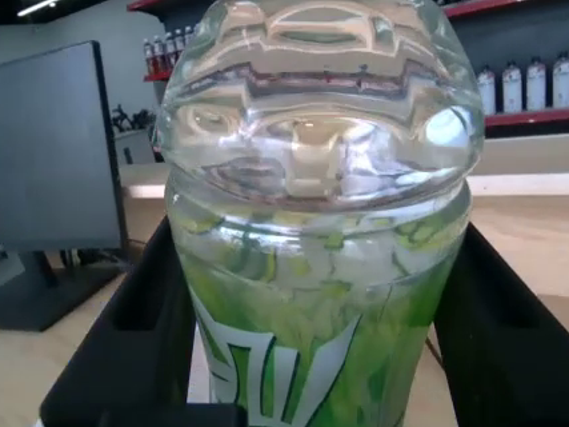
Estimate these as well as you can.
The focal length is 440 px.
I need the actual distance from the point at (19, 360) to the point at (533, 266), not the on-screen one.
Looks like 26 inches.
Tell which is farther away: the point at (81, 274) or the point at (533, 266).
The farther one is the point at (81, 274).
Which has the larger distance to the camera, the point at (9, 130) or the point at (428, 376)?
My answer is the point at (9, 130).
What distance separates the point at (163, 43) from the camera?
Roughly 86 inches.
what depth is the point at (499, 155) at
I'd say 18 inches.
